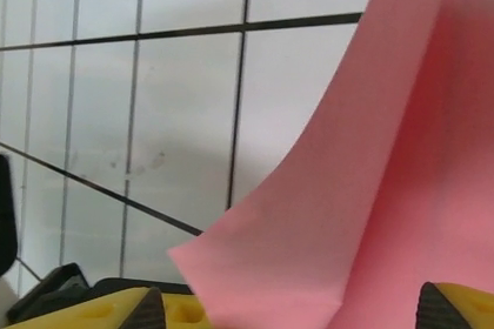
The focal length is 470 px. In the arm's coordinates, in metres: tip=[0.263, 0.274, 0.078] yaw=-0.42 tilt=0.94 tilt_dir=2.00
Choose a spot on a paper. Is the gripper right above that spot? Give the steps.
Paper: at (475, 150)
Spot straight below the gripper: (448, 266)
Gap right in the image ≈ 0.011 m
Gap up in the image ≈ 0.034 m
Image right, in the arm's axes = (cos(yaw), sin(yaw)) = (cos(-0.42), sin(-0.42)) = (0.913, -0.408)
Image up, in the arm's axes = (-sin(yaw), cos(yaw)) = (0.408, 0.913)
Move = gap right × image right + gap up × image up = 0.011 × (0.913, -0.408) + 0.034 × (0.408, 0.913) = (0.024, 0.027) m
New position = tip + move = (0.263, 0.274) + (0.024, 0.027) = (0.287, 0.301) m
Distance to move = √(0.024² + 0.027²) = 0.036 m
Lined up (within 0.02 m)? 0.036 ≥ 0.02, so no
